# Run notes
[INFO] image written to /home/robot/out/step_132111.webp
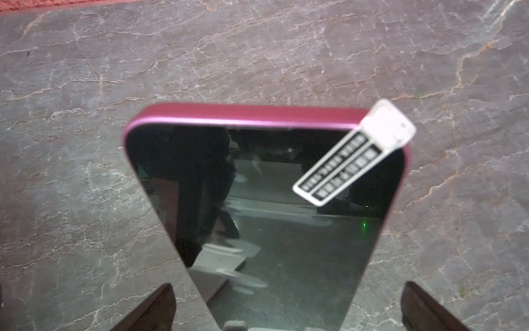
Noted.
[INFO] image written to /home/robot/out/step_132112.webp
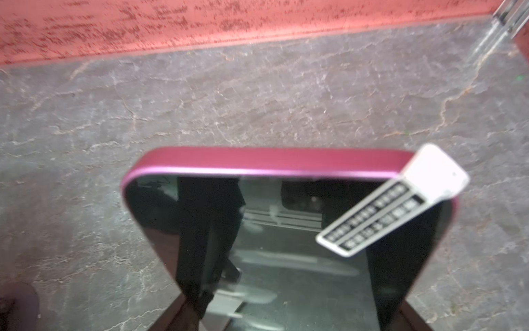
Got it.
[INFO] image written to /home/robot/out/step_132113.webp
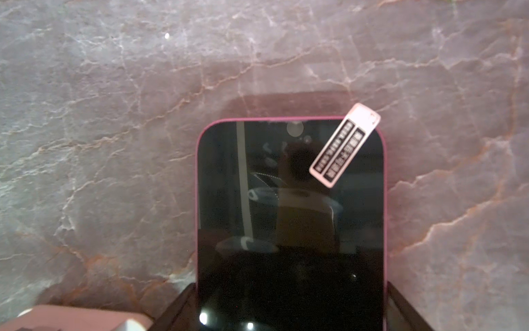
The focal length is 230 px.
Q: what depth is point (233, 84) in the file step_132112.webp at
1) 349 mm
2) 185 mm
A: 1) 349 mm
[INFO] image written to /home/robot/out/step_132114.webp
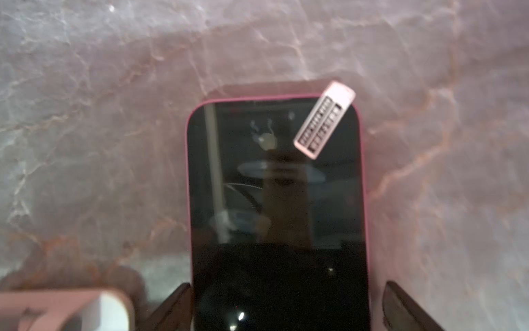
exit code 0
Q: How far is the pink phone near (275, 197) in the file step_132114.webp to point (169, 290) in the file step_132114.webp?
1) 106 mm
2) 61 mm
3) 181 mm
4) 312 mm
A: 2) 61 mm
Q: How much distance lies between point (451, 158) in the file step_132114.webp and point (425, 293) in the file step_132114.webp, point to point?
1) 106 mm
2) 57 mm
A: 2) 57 mm
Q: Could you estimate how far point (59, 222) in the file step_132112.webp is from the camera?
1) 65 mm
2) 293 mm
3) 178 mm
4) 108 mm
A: 2) 293 mm
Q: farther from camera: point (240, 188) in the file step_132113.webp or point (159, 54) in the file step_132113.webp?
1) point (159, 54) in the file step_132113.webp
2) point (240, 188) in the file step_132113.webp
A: 1) point (159, 54) in the file step_132113.webp
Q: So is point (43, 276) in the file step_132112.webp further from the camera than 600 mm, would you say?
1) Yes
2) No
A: 2) No
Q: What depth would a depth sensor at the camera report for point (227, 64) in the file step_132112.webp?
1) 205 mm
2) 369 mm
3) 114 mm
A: 2) 369 mm
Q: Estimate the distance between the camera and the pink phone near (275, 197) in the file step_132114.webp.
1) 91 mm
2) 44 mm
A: 1) 91 mm
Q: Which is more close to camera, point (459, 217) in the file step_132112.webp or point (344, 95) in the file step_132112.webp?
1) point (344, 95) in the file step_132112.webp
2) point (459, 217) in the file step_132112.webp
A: 2) point (459, 217) in the file step_132112.webp
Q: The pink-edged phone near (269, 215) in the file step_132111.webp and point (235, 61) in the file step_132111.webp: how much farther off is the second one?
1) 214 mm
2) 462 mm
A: 1) 214 mm
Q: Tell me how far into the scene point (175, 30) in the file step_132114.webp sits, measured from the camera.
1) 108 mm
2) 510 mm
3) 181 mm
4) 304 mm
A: 1) 108 mm
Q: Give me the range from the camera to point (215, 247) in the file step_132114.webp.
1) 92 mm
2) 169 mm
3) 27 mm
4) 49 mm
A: 1) 92 mm
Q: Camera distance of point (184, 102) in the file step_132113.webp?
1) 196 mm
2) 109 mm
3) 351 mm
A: 2) 109 mm
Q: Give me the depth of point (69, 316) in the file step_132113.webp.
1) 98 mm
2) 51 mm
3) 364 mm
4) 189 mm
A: 1) 98 mm
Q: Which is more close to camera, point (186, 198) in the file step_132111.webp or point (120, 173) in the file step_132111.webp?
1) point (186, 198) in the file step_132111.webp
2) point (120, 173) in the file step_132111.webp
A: 1) point (186, 198) in the file step_132111.webp
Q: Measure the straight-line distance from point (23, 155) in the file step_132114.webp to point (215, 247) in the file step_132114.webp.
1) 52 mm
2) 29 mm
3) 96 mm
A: 3) 96 mm
